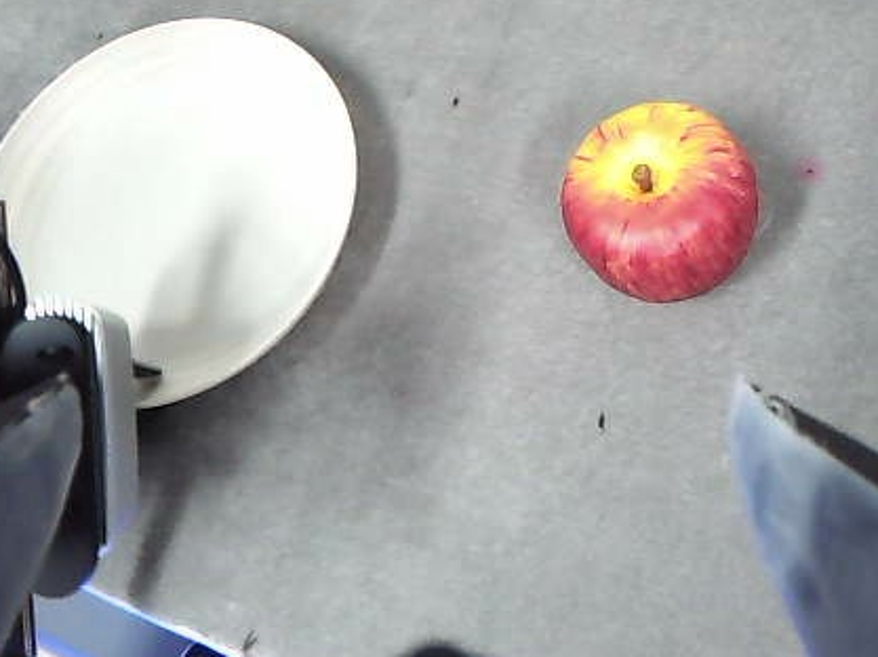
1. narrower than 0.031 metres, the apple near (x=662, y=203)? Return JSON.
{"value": false}
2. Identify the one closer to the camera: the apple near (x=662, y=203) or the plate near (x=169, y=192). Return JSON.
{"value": "apple"}
